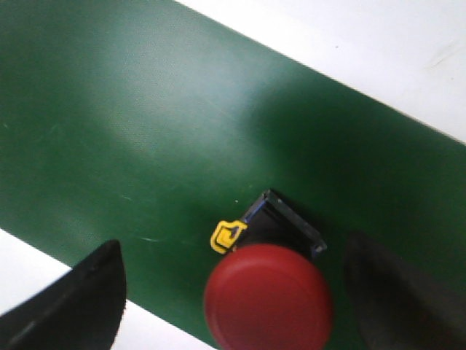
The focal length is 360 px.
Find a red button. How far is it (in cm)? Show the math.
Pixel: (267, 300)
Endpoints: (204, 297), (330, 297)
Size in pixels = 330 - 204 = 126 px
True size ≈ 3.9 cm
Distance from the camera = focal length · true size / size in pixels = 360 · 3.9 / 126 = 11.1 cm
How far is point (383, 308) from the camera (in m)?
0.09
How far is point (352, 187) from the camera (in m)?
0.17
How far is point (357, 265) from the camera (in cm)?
10.4
